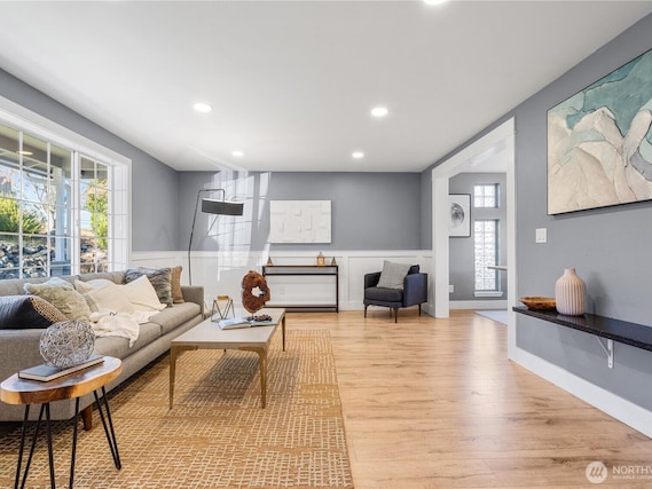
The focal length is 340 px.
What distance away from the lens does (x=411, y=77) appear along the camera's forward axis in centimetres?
260

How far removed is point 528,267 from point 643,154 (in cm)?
130

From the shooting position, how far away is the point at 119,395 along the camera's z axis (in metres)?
2.43

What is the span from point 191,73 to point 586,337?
136 inches

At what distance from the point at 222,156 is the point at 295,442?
13.3 ft

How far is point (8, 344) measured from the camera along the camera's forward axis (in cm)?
178

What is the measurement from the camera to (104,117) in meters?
3.40

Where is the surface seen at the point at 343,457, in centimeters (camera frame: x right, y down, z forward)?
(9, 109, 173)

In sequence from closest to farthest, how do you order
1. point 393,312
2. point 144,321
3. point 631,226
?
point 631,226 < point 144,321 < point 393,312

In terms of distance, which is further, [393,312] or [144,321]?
[393,312]

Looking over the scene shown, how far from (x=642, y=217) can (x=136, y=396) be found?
3461 mm

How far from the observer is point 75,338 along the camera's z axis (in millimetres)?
1437

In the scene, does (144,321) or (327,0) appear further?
(144,321)

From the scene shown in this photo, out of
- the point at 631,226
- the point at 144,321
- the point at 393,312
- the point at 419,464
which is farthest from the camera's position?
the point at 393,312

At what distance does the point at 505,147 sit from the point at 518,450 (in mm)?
2883

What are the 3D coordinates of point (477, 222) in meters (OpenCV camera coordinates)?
(2.71, -0.39, 6.07)

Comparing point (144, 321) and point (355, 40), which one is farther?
point (144, 321)

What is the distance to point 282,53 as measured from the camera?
2.28 metres

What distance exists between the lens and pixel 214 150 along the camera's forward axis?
4.59 m

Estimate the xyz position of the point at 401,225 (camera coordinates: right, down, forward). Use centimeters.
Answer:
(133, -34, 593)

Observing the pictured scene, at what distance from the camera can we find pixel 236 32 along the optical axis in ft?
6.76

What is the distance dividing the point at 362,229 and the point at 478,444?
4271mm

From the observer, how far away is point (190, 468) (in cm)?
164
